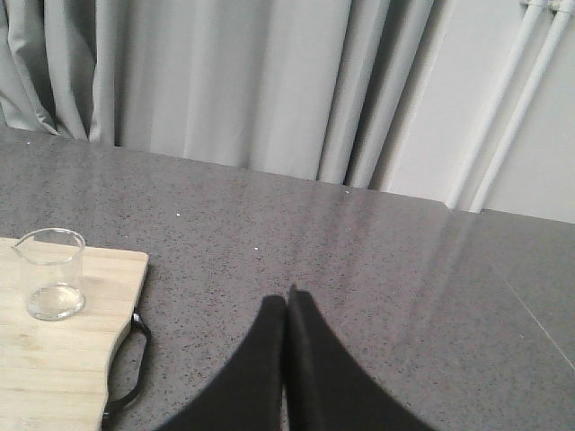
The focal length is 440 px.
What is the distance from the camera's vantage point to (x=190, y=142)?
0.73 m

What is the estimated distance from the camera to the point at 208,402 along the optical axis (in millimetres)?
68

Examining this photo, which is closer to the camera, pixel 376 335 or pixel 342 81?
pixel 376 335

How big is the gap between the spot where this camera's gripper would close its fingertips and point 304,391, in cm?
4.5

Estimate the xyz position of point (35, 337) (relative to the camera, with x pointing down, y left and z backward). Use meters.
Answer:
(0.102, 0.197, -0.343)

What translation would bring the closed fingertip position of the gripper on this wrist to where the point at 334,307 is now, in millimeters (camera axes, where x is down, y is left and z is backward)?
(79, -47, -360)

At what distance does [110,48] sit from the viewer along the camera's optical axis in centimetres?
65.2

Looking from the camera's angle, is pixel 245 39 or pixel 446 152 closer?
pixel 245 39

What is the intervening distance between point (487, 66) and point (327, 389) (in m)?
0.74

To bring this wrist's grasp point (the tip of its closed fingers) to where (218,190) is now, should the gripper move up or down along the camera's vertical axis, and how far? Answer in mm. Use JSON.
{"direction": "up", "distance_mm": 54}

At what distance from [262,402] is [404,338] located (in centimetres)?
42.1

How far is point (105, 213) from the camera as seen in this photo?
54.7 cm

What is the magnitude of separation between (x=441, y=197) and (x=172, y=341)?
57.8 centimetres

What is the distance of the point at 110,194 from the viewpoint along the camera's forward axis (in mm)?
588

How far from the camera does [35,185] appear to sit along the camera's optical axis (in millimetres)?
570

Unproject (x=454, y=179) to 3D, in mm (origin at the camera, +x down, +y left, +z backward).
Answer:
(-47, -291, -785)

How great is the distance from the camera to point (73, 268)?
35.2 centimetres

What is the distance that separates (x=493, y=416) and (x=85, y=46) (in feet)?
2.29

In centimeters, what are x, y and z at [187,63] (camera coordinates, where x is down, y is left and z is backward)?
(-22.2, 16.1, -69.1)

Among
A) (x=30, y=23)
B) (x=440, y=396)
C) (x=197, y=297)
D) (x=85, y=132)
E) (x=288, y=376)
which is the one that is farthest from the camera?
(x=85, y=132)

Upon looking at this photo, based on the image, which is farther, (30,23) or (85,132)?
(85,132)

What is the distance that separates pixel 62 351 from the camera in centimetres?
33.6

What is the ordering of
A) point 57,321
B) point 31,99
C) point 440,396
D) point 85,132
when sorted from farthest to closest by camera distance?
point 85,132 > point 31,99 > point 440,396 > point 57,321

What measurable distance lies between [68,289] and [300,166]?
467mm

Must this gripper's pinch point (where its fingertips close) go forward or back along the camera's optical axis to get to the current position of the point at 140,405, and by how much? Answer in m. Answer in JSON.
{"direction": "forward", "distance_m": 0.213}

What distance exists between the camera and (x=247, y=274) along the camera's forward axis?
1.634 feet

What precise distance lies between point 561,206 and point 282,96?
1.844ft
